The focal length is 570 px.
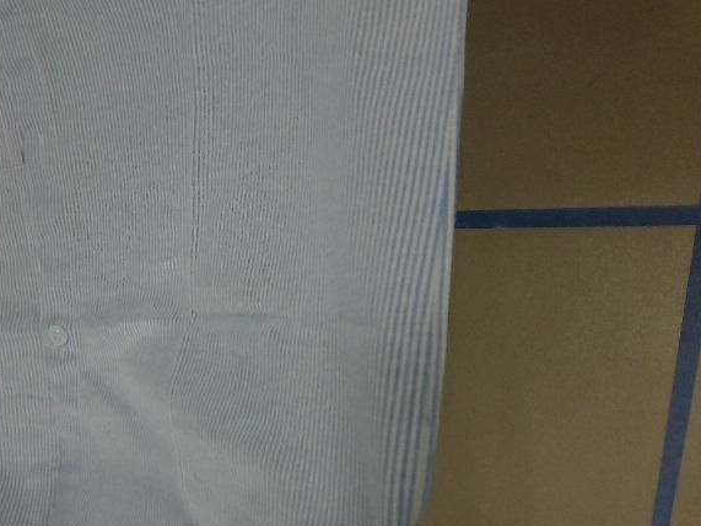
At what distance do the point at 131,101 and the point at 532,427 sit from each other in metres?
0.28

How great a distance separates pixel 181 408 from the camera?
0.25m

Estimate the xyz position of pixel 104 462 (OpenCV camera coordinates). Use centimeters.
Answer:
(-11.9, 9.7, 27.1)

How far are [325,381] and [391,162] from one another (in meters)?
0.09

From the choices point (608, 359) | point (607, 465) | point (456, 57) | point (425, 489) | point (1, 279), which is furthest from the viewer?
point (607, 465)

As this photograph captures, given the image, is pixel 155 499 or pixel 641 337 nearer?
pixel 155 499

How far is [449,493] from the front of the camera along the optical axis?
1.256 ft

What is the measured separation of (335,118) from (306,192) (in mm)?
31

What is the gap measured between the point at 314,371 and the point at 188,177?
10.2 centimetres

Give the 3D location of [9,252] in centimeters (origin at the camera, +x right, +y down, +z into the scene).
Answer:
(-16.9, -0.5, 27.7)

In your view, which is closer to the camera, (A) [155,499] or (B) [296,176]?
(B) [296,176]

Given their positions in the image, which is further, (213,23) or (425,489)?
(213,23)

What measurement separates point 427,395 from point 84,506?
19.8cm

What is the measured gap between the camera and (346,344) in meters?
0.22

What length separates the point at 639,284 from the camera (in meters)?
0.29

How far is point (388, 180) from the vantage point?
0.681ft

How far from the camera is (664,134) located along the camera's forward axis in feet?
0.83

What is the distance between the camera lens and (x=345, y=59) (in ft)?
0.70

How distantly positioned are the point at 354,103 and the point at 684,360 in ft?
0.72

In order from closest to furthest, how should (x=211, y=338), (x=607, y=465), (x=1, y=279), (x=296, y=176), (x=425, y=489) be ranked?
(x=425, y=489) → (x=296, y=176) → (x=211, y=338) → (x=1, y=279) → (x=607, y=465)

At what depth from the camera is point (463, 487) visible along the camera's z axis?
377 millimetres

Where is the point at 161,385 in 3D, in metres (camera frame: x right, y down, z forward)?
(-0.087, 0.056, 0.258)

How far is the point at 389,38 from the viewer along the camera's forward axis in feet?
0.68
